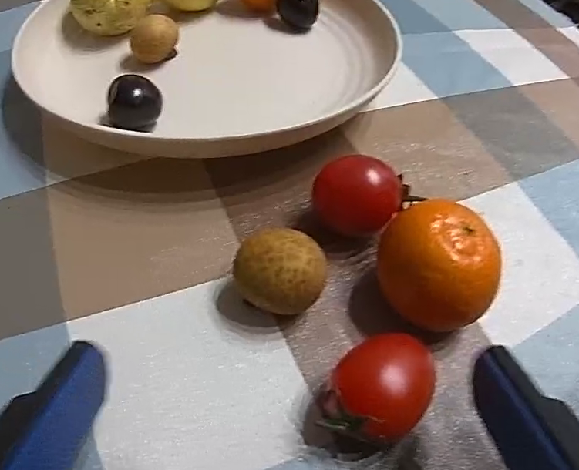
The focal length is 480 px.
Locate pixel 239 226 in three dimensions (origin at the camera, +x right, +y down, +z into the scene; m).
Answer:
(-0.018, -0.003, 0.170)

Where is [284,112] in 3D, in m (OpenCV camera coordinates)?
(-0.002, -0.054, 0.207)

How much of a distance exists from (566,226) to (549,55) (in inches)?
6.95

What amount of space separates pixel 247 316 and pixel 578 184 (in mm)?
176

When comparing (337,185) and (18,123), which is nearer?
(337,185)

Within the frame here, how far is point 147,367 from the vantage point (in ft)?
0.44

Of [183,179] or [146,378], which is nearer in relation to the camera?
[146,378]

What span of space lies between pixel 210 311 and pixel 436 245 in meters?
0.07

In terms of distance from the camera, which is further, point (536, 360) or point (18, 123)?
point (18, 123)

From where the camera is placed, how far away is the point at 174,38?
21.1 cm

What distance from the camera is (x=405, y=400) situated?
0.11 metres

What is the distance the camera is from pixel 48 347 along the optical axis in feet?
0.44

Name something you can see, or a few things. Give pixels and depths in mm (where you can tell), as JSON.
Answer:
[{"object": "fruit-filled plate", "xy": [348, 99]}, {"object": "brownish fruit", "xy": [280, 270], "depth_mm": 134}]

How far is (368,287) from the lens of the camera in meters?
0.16

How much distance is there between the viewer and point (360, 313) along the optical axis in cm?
15.3

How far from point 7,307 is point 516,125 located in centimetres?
24.9

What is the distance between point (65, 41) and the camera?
0.732 ft

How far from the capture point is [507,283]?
16.6cm
